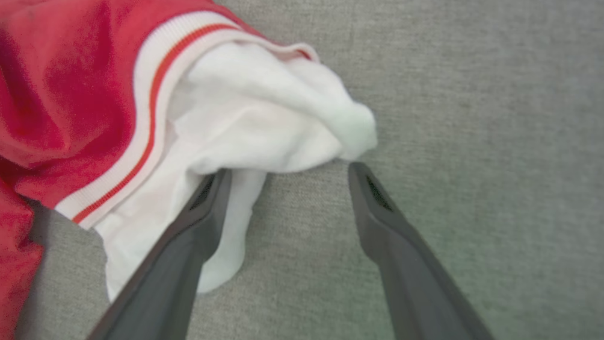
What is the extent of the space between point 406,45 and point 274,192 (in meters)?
0.080

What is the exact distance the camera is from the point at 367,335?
0.365 feet

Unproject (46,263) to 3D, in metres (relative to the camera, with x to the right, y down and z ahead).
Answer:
(-0.130, 0.048, 0.141)

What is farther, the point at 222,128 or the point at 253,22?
the point at 253,22

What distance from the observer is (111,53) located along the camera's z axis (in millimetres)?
96

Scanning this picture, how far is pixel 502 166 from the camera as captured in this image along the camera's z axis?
0.355 feet

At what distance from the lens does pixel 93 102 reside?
103mm

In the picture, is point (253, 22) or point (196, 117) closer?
point (196, 117)

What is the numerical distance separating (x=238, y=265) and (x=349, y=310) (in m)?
0.046

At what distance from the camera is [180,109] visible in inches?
3.73

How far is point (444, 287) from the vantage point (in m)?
0.066

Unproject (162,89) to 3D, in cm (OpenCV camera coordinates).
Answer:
(-4.4, -2.5, 8.8)

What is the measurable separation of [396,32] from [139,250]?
0.435 ft

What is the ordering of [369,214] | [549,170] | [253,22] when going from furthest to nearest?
[253,22]
[549,170]
[369,214]

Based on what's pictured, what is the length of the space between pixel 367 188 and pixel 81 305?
146 mm

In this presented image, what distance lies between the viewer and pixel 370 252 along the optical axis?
8.8cm

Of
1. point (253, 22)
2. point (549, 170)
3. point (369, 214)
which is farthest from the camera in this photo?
point (253, 22)

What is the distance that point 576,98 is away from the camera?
10.7 centimetres

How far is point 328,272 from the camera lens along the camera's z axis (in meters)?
0.115

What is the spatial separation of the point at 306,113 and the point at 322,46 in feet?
0.156

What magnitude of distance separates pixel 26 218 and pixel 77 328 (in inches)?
2.31

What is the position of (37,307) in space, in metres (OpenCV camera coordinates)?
(-0.135, 0.071, 0.141)

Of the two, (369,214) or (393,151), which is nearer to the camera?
(369,214)
